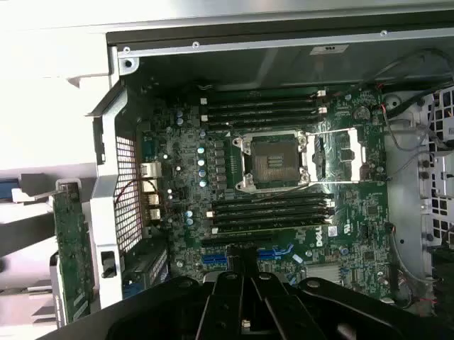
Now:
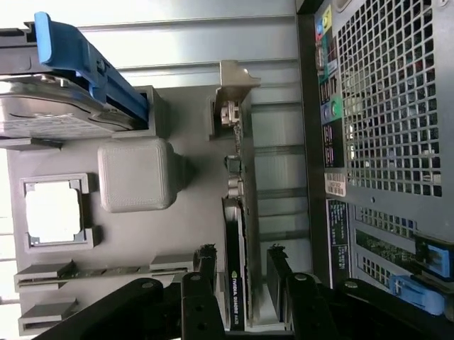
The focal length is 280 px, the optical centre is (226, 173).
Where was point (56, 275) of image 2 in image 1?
out of view
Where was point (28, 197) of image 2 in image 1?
out of view
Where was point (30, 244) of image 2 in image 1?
out of view
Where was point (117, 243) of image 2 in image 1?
[13, 271]
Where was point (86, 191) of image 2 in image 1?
out of view
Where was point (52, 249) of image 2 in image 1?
out of view
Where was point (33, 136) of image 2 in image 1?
out of view
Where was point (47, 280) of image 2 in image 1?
out of view
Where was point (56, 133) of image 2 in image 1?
out of view
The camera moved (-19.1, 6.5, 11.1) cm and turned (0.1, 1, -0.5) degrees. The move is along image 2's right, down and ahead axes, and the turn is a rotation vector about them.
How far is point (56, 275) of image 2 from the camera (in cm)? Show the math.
In image 1: out of view, so can't triangulate
Depth by eye ≈ 22.5 cm
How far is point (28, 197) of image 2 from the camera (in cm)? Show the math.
In image 1: out of view, so can't triangulate
Depth by eye ≈ 23.2 cm
